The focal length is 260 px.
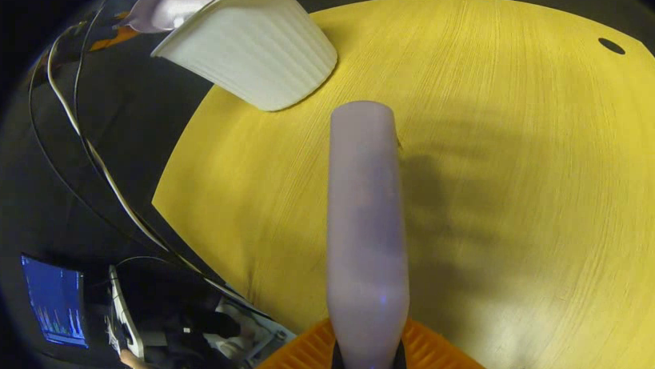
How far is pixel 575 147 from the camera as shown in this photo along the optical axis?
148 mm

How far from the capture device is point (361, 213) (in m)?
0.10

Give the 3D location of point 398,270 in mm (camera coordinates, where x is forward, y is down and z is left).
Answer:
(91, 38, -27)

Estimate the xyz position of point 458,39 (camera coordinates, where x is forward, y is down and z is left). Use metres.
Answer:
(0.258, -0.230, -0.161)

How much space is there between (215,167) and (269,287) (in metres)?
0.26

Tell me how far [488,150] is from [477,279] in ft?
0.42

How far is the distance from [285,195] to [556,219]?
11.12 inches

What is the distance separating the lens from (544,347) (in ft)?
0.35

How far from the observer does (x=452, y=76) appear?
243 mm

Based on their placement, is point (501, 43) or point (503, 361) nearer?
point (503, 361)

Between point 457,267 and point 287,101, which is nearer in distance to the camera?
point 457,267

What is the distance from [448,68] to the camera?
0.819ft

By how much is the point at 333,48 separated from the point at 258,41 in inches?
5.01

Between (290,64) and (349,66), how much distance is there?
8.9 cm

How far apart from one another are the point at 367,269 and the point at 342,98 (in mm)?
275

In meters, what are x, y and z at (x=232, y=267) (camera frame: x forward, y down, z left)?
(0.321, 0.125, 0.136)

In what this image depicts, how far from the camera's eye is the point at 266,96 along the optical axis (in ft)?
1.08

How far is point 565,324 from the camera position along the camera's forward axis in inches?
4.10

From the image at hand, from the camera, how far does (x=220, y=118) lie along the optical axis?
47.9 centimetres

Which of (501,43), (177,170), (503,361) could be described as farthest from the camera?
(177,170)

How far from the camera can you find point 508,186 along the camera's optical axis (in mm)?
177

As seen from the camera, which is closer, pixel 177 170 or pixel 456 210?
pixel 456 210

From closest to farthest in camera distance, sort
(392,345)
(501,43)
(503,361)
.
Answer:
1. (392,345)
2. (503,361)
3. (501,43)
